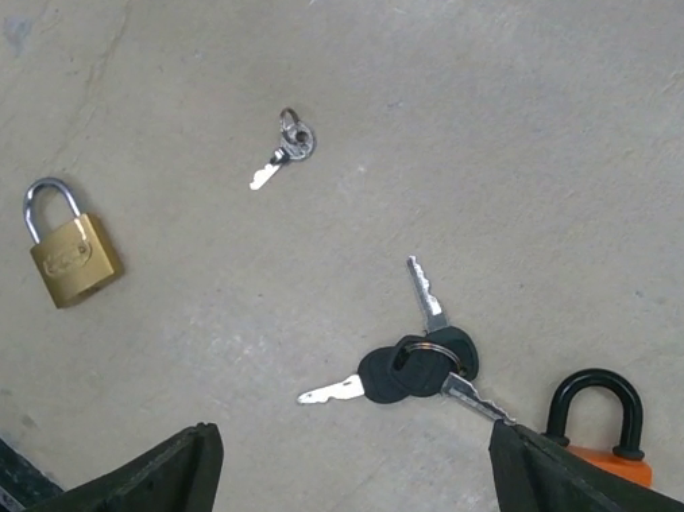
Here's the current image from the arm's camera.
Question: Counting sideways only, which of the brass padlock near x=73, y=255 or the small silver key near x=296, y=150 sits farther from the right side of the frame?
Answer: The brass padlock

Question: Would a rightward swipe starting at the brass padlock, as seen by the camera, head toward the small silver key near x=296, y=150?
Answer: Yes

